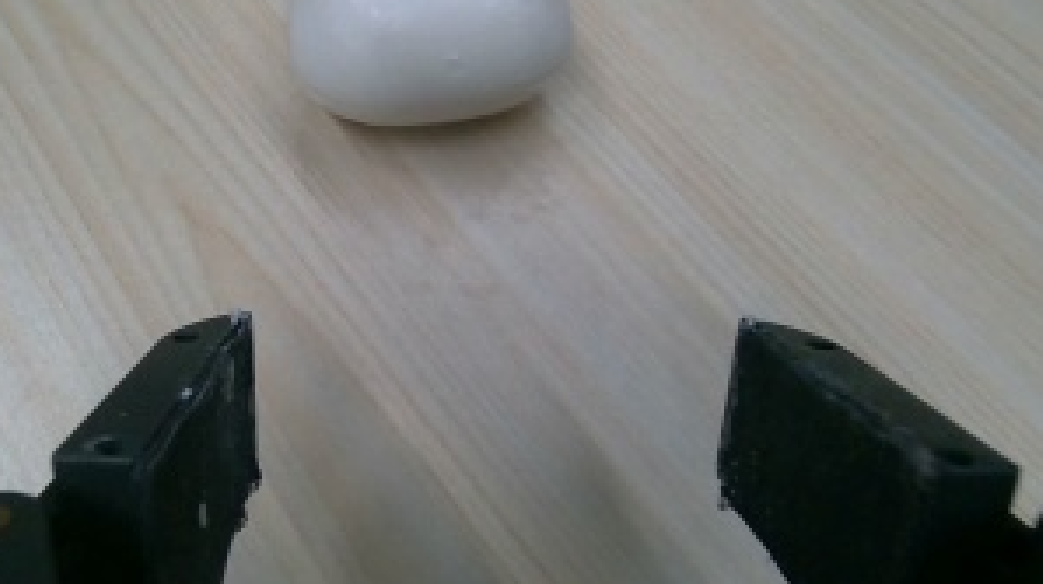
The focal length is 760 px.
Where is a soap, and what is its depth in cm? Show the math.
Position in the image: (428, 1)
Edge pixels: (292, 6), (568, 6)
Size in pixels = 568 - 292 = 276 px
Physical size: about 4.9 cm
Distance from the camera = focal length * physical size / size in pixels = 760 * 4.9 / 276 = 13.5 cm
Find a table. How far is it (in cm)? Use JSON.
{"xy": [761, 152], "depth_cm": 15.2}
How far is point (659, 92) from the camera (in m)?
0.157
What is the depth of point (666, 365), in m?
0.136
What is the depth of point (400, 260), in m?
0.142
